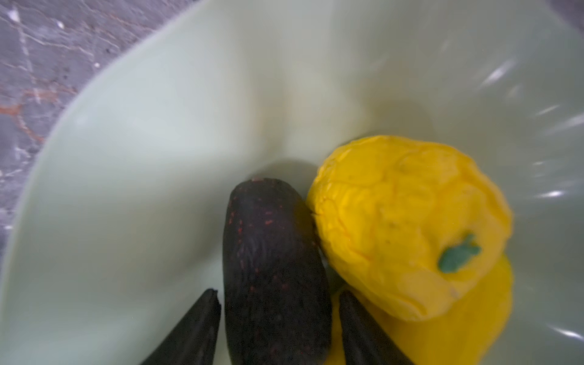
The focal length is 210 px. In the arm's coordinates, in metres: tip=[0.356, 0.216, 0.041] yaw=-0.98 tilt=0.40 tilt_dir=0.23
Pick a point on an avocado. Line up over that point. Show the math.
Avocado: at (274, 252)
Spot straight below the gripper: (281, 298)
Error right in the image ≈ -0.004 m
Error up in the image ≈ 0.026 m
Image right, in the arm's axes = (cos(yaw), sin(yaw)) = (cos(-0.98), sin(-0.98)) = (0.557, -0.830)
Image up, in the arm's axes = (-sin(yaw), cos(yaw)) = (0.830, 0.557)
Move = error right * image right + error up * image up = -0.004 * (0.557, -0.830) + 0.026 * (0.830, 0.557) = (0.019, 0.018) m
Target = tip + move = (0.356, 0.216) + (0.019, 0.018) = (0.375, 0.234) m
Length of the move = sqrt(0.019^2 + 0.018^2) = 0.026 m
Already lined up (within 0.02 m)? 0.026 >= 0.02, so no
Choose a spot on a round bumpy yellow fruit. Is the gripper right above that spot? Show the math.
Round bumpy yellow fruit: at (404, 221)
Spot straight below the gripper: (281, 298)
Error right in the image ≈ 0.038 m
Error up in the image ≈ 0.039 m
Image right, in the arm's axes = (cos(yaw), sin(yaw)) = (cos(-0.98), sin(-0.98)) = (0.557, -0.830)
Image up, in the arm's axes = (-sin(yaw), cos(yaw)) = (0.830, 0.557)
Move = error right * image right + error up * image up = 0.038 * (0.557, -0.830) + 0.039 * (0.830, 0.557) = (0.054, -0.010) m
Target = tip + move = (0.356, 0.216) + (0.054, -0.010) = (0.410, 0.206) m
Length of the move = sqrt(0.054^2 + (-0.010)^2) = 0.055 m
Lined up (within 0.02 m)? 0.055 >= 0.02, so no
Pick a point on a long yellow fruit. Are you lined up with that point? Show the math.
Long yellow fruit: at (464, 319)
Spot straight below the gripper: (281, 298)
Error right in the image ≈ 0.068 m
Error up in the image ≈ 0.001 m
Image right, in the arm's axes = (cos(yaw), sin(yaw)) = (cos(-0.98), sin(-0.98)) = (0.557, -0.830)
Image up, in the arm's axes = (-sin(yaw), cos(yaw)) = (0.830, 0.557)
Move = error right * image right + error up * image up = 0.068 * (0.557, -0.830) + 0.001 * (0.830, 0.557) = (0.039, -0.056) m
Target = tip + move = (0.356, 0.216) + (0.039, -0.056) = (0.395, 0.160) m
Length of the move = sqrt(0.039^2 + (-0.056)^2) = 0.068 m
Lined up (within 0.02 m)? 0.068 >= 0.02, so no
